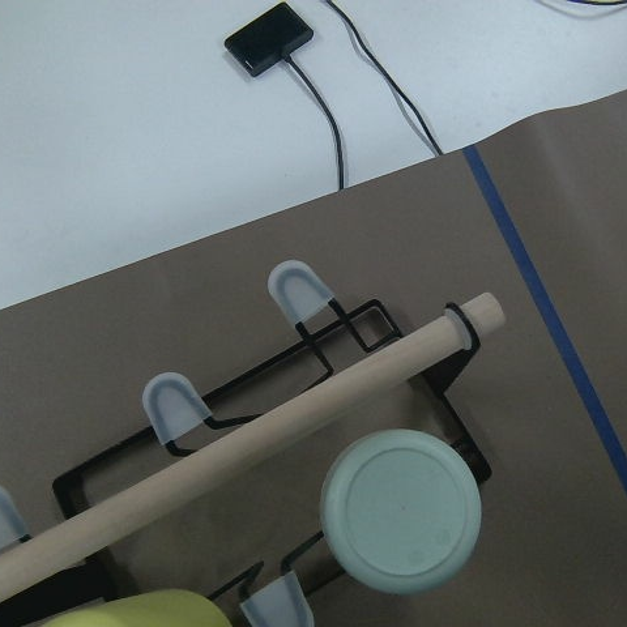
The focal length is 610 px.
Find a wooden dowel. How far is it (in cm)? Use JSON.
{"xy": [193, 476], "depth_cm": 20.3}
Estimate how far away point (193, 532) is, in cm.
37.1
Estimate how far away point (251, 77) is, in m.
0.574
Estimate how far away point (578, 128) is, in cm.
43.9
